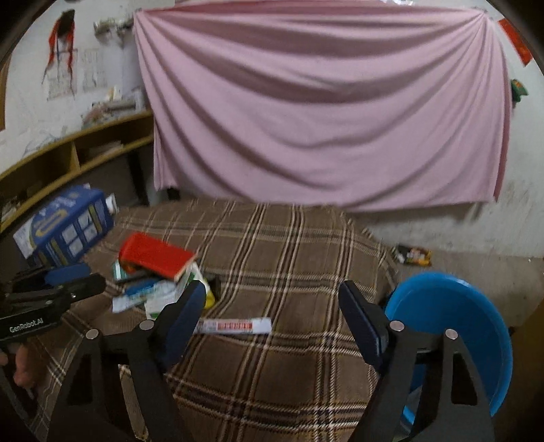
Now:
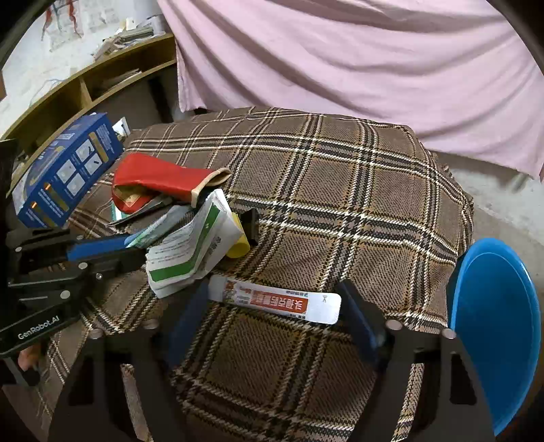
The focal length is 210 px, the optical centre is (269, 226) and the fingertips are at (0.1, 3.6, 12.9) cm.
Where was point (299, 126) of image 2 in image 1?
[248, 217]
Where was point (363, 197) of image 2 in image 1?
[289, 263]
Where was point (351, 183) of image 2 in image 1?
[281, 255]
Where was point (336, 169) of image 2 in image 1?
[272, 247]
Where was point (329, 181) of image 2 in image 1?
[266, 255]
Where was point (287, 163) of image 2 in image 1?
[238, 245]
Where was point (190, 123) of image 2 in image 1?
[168, 210]
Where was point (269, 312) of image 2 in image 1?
[228, 334]
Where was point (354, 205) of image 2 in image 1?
[283, 269]
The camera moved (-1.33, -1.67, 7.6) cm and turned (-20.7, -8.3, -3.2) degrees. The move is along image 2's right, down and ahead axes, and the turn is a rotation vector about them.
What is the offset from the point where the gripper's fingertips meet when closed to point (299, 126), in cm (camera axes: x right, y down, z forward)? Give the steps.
Same point in image 1: (248, 217)
Lens distortion: too large to triangulate
Depth ~ 18.0 cm
Right of the camera ~ 2.8 cm
Down from the camera ~ -9.4 cm
From the fingertips = (right, down, depth) - fingertips = (2.8, -9.4, 18.0) - (0.1, 3.6, 12.9) = (2.7, -13.0, 5.1) cm
Between the fingers? no
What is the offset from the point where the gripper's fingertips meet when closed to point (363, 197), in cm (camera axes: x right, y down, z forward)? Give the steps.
Same point in image 1: (289, 263)
Lens distortion: too large to triangulate
Depth ~ 13.7 cm
Right of the camera ~ 6.7 cm
Down from the camera ~ -2.0 cm
From the fingertips = (right, down, depth) - fingertips = (6.7, -2.0, 13.7) - (0.1, 3.6, 12.9) = (6.6, -5.6, 0.8) cm
Between the fingers? no
